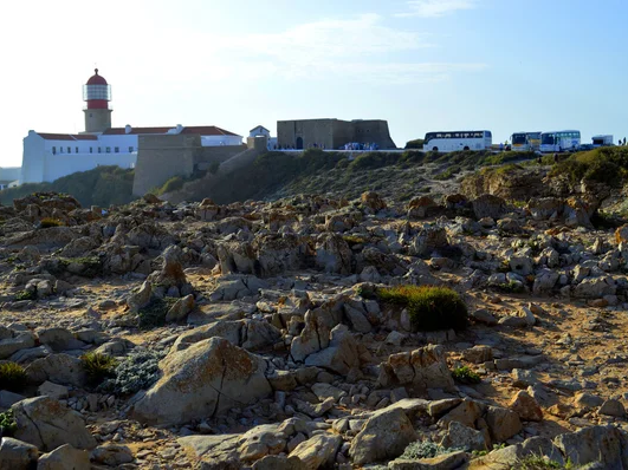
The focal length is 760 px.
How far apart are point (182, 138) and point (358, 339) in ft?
163

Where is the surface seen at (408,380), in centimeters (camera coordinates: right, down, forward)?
(94, 145, 751)

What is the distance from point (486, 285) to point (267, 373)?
528 centimetres

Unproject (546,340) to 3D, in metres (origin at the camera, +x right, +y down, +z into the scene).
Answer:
(2.84, 1.29, 9.20)

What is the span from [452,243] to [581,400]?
298 inches

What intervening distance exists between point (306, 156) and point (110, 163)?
2486 cm

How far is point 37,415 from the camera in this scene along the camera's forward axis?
623 centimetres

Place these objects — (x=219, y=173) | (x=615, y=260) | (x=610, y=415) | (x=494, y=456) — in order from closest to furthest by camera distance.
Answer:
(x=494, y=456) < (x=610, y=415) < (x=615, y=260) < (x=219, y=173)

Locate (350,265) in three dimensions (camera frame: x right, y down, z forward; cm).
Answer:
(62, 51, 1274)

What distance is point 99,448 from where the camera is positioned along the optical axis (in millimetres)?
6118

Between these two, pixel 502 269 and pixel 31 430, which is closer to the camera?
pixel 31 430

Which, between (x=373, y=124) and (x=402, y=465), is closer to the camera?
(x=402, y=465)

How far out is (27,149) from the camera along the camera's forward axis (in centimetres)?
7094

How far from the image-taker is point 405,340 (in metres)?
9.09

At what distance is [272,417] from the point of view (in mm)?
6917

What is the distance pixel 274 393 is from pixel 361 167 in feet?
132

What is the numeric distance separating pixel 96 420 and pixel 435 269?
7.48 metres

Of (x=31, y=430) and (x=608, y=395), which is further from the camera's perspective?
(x=608, y=395)

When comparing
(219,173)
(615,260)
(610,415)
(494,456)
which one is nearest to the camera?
(494,456)

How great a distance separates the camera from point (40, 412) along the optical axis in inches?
246

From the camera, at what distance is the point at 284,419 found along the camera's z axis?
22.5 ft

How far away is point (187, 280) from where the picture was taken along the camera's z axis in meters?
11.6

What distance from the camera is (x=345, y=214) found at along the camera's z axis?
18511 millimetres
